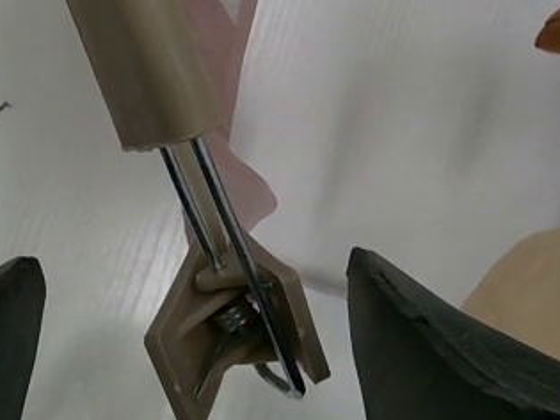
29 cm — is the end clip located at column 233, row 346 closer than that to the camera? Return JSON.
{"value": true}

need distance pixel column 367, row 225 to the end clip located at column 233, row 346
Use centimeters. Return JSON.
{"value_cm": 27.0}

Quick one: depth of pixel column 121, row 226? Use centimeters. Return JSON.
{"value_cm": 37.0}

